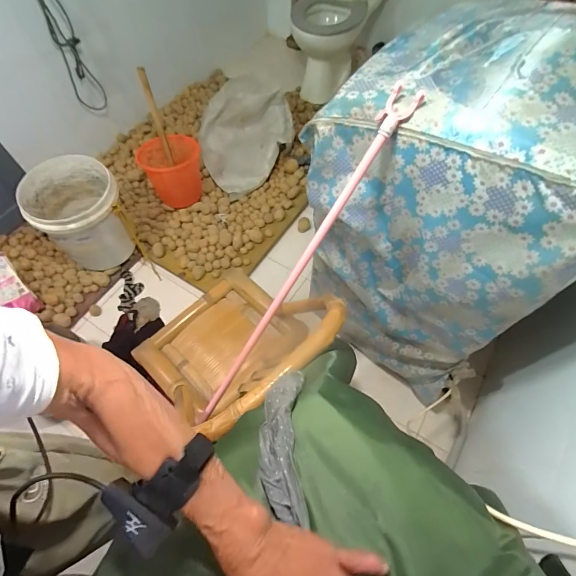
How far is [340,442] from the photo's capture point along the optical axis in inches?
15.28

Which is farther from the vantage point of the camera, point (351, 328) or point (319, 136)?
point (351, 328)

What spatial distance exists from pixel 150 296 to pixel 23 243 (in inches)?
22.13

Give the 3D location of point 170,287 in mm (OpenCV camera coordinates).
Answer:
(-466, -3, 1384)

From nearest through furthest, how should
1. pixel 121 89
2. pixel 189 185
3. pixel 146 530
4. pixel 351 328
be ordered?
1. pixel 146 530
2. pixel 351 328
3. pixel 189 185
4. pixel 121 89

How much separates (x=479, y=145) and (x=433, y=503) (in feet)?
1.481

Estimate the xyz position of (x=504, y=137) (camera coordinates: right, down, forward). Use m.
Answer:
(0.291, -0.202, 0.467)

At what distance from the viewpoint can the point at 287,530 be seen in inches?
12.81

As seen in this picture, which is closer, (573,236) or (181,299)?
(573,236)

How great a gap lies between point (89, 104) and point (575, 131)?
1690 millimetres

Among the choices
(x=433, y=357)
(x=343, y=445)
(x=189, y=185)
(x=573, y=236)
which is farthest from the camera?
(x=189, y=185)

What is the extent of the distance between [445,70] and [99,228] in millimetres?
1028

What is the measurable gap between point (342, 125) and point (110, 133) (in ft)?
4.734

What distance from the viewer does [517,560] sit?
33.2cm

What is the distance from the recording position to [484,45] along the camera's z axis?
57.7 centimetres

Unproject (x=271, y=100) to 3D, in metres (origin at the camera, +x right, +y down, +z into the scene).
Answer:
(-0.070, -0.780, 1.450)

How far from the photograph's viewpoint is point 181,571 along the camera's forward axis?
33.6 centimetres

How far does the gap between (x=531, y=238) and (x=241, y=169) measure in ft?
3.922

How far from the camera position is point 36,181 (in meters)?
1.122

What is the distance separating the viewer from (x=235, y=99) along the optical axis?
1.435 meters

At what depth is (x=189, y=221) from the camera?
1431 millimetres

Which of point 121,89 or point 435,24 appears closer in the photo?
point 435,24

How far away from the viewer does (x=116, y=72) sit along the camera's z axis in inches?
56.07
